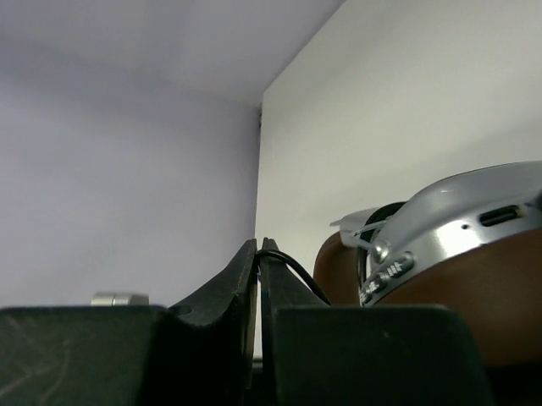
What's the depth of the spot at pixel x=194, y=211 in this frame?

28.6 in

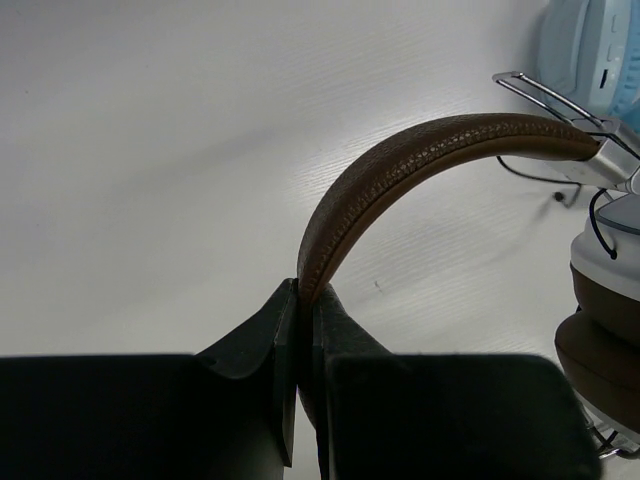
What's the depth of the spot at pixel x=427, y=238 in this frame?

14.5 in

